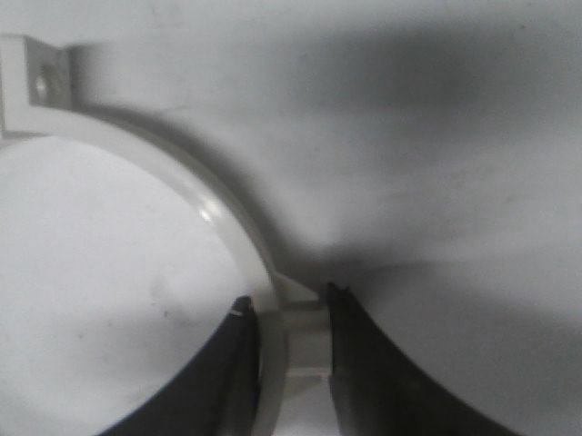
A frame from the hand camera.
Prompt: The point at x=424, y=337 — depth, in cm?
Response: Its depth is about 12.9 cm.

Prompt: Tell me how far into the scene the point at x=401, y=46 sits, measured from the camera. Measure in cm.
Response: The point at x=401, y=46 sits about 11.5 cm away.

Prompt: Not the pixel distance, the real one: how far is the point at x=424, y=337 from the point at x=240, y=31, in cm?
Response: They're about 9.8 cm apart.

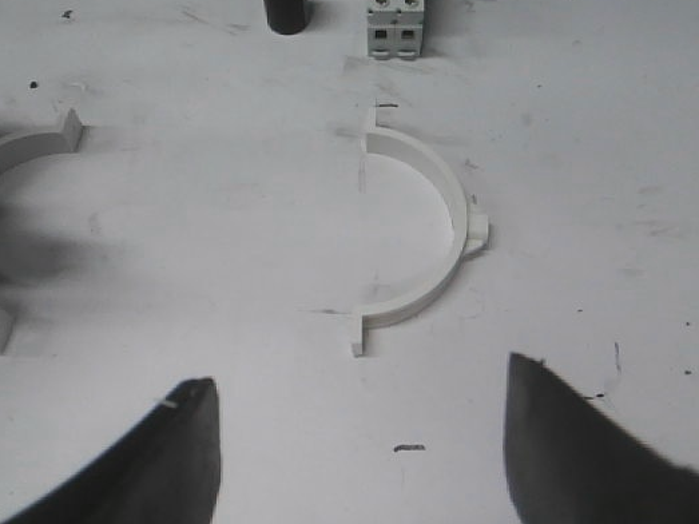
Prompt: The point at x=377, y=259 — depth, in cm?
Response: Its depth is about 37.6 cm.

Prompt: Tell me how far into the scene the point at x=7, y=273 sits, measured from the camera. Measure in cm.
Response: The point at x=7, y=273 sits about 37.6 cm away.

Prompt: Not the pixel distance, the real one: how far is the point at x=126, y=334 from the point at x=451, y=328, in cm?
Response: They're about 17.5 cm apart.

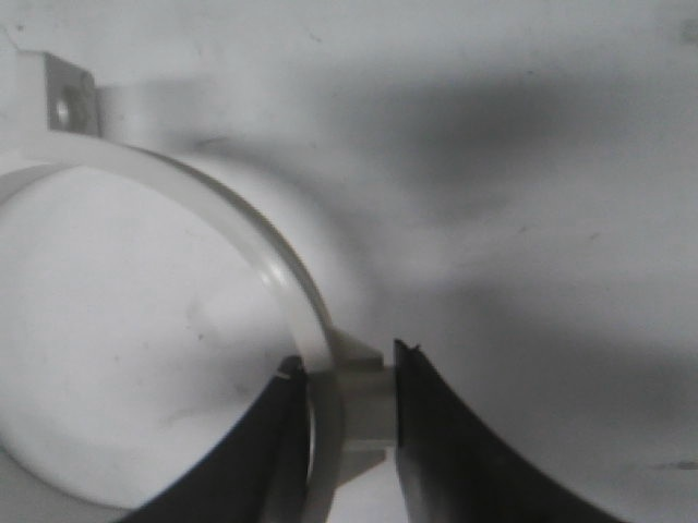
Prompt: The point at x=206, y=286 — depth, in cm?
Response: Its depth is about 16.3 cm.

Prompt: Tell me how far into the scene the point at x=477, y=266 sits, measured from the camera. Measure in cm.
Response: The point at x=477, y=266 sits about 15.7 cm away.

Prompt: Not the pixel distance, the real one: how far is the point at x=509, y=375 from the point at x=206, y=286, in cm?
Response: They're about 9.5 cm apart.

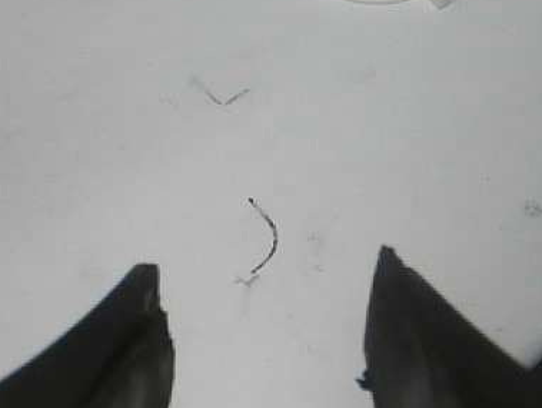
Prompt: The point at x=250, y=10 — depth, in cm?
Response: Its depth is about 43.0 cm.

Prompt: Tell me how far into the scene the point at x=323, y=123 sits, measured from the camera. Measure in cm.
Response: The point at x=323, y=123 sits about 39.4 cm away.

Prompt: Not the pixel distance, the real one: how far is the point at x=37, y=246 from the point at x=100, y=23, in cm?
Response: They're about 14.7 cm apart.

